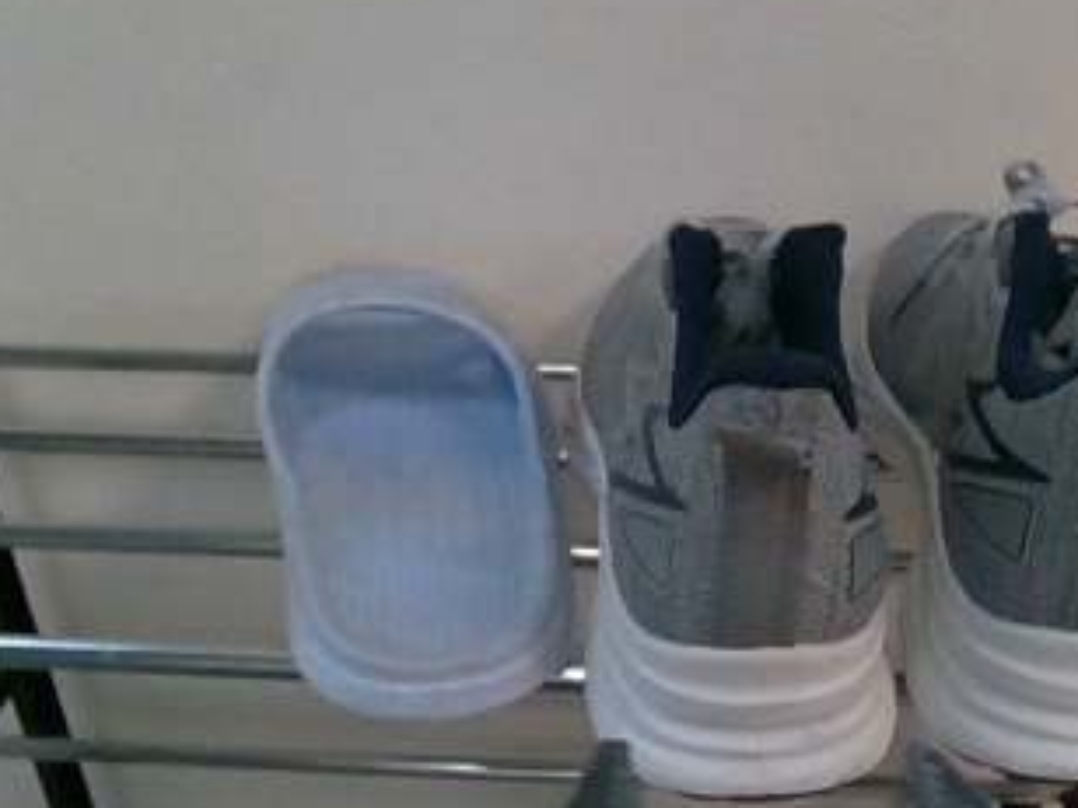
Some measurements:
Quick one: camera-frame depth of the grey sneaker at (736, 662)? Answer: 31.9 centimetres or so.
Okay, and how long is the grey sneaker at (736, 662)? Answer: Estimated 15.3 centimetres.
